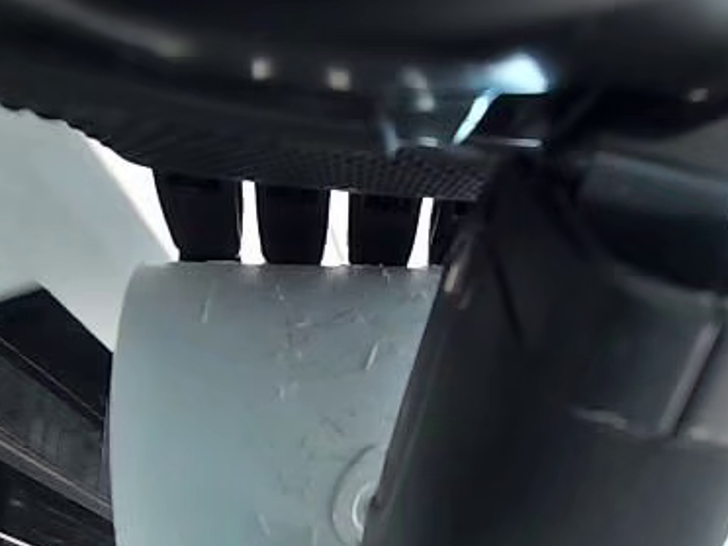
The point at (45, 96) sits 6.0 centimeters from the camera.
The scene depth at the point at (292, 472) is 9.3 centimeters.
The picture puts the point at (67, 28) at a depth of 5.2 centimeters.
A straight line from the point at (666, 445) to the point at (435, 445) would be 2.2 centimeters long.
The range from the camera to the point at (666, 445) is 4.9 centimeters.
